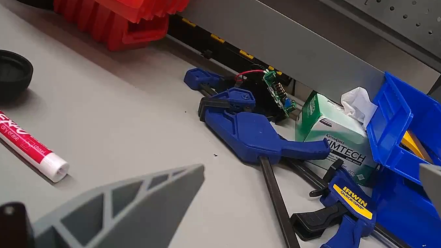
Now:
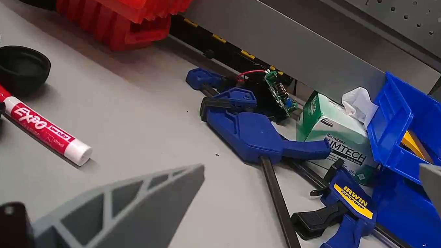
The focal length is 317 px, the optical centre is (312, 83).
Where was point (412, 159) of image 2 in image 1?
[412, 159]
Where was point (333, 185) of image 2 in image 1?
[332, 185]
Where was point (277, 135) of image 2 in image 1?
[276, 135]
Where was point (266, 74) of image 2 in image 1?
[265, 73]
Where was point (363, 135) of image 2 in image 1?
[362, 135]
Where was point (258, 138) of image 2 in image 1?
[257, 138]
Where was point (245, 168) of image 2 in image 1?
[244, 168]
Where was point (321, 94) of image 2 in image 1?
[320, 94]
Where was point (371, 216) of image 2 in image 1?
[370, 216]
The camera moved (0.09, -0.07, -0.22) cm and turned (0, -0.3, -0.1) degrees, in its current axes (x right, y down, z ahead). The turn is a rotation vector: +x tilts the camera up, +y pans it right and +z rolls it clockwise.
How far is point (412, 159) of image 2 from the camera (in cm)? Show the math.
Same point in image 1: (412, 159)
Lens distortion: small
Corrected for the turn = (412, 159) rotated by (0, 0.3, 0.1) degrees = (414, 159)
Disparity in x = 414 - 412 = 2 px, too small to triangulate
Depth by eye ≈ 34.7 cm
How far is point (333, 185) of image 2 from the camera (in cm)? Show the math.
Same point in image 1: (332, 185)
Lens distortion: small
Corrected for the turn = (332, 185) rotated by (0, 0.3, 0.1) degrees = (333, 185)
Disparity in x = 333 - 333 = 0 px, too small to triangulate
Depth by eye ≈ 39.3 cm
